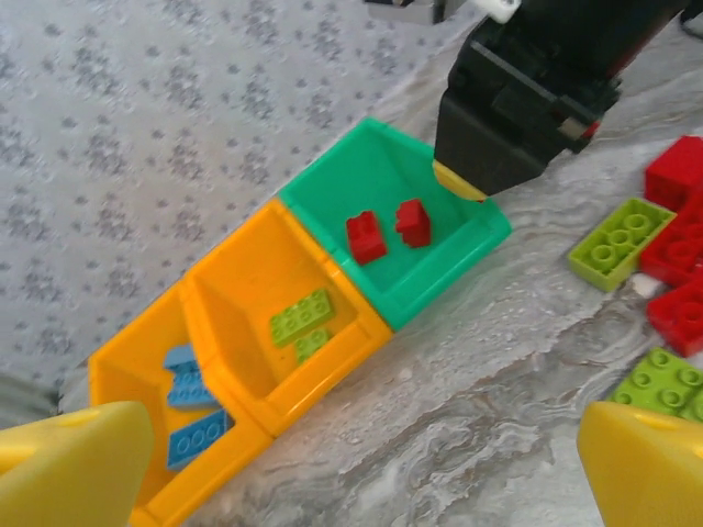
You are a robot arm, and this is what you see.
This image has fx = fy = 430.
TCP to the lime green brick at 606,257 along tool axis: 201 millimeters
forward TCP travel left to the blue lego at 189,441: 194 millimeters
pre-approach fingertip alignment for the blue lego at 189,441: 146 millimeters to the left, then 223 millimeters down
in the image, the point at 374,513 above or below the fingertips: below
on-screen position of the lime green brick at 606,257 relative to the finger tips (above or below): above
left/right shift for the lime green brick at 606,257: 169 millimeters to the right
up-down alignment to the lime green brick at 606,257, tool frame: 51 millimeters down
